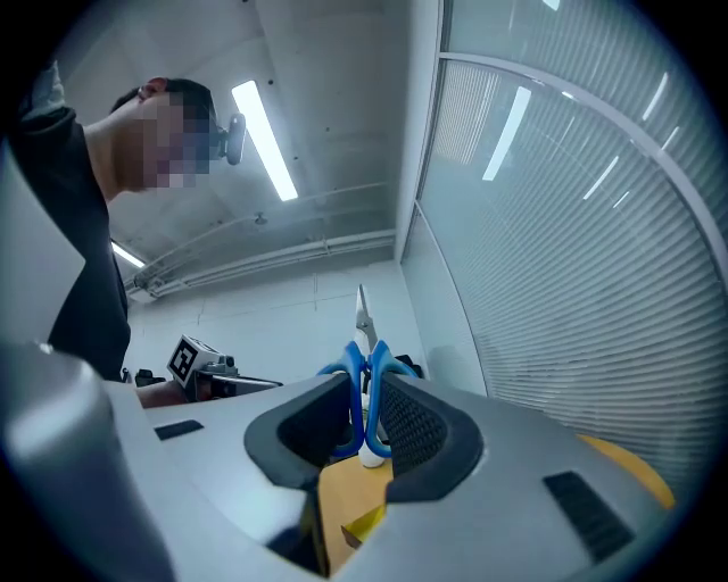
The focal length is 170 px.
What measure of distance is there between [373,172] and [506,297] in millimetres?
2457

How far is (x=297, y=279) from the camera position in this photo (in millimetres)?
2753

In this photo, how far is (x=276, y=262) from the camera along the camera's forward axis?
236.1 centimetres

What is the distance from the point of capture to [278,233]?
2.77 metres

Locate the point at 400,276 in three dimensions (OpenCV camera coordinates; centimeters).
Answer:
(56.1, -21.5, 258.8)

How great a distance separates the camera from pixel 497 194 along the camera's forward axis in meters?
0.56

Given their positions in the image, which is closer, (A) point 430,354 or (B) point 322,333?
(A) point 430,354

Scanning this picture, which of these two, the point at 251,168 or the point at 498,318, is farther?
the point at 251,168

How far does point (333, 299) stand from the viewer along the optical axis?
256.4 cm

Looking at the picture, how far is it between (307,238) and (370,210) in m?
1.17

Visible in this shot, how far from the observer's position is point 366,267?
273.6 cm

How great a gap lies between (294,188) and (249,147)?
1120mm

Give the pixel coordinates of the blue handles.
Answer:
[365, 382]

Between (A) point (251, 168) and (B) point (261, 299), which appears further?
(B) point (261, 299)

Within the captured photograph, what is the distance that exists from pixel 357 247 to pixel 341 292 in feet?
2.38

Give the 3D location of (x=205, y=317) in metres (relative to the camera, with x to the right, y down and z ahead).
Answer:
(-3.023, 0.512, 2.568)

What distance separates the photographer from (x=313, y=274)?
276.5cm

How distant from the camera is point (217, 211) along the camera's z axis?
2.32m
